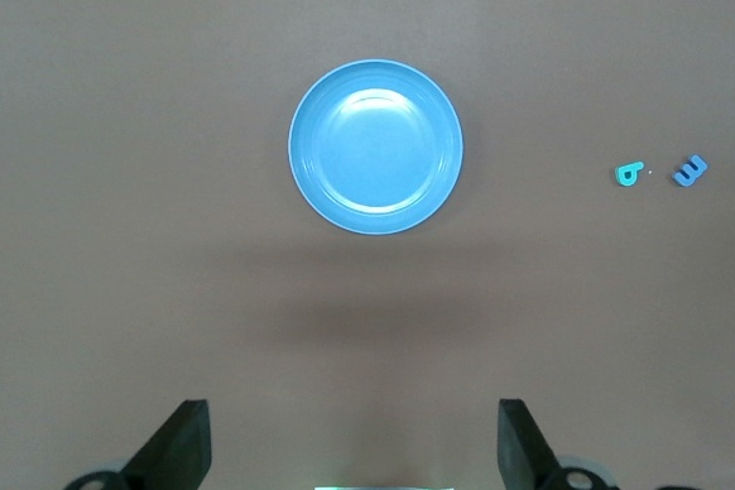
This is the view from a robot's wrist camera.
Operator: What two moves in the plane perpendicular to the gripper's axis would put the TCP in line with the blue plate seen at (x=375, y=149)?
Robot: To line the gripper up with the blue plate seen at (x=375, y=149) in its own frame, it should move 0.003 m to the left and 0.114 m up.
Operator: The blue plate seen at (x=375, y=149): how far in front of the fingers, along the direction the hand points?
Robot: The gripper's remaining advance to be level with the blue plate seen at (x=375, y=149) is 0.420 m.
